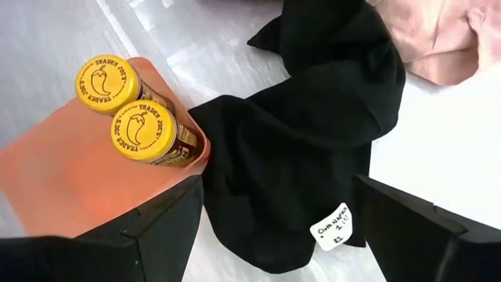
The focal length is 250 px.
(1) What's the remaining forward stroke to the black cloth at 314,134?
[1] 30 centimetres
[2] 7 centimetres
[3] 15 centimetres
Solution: [3] 15 centimetres
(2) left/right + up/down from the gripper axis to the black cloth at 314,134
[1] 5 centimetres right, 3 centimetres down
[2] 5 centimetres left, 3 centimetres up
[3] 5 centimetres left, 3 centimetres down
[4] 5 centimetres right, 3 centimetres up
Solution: [1] 5 centimetres right, 3 centimetres down
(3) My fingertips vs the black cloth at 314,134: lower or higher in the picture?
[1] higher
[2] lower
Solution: [2] lower
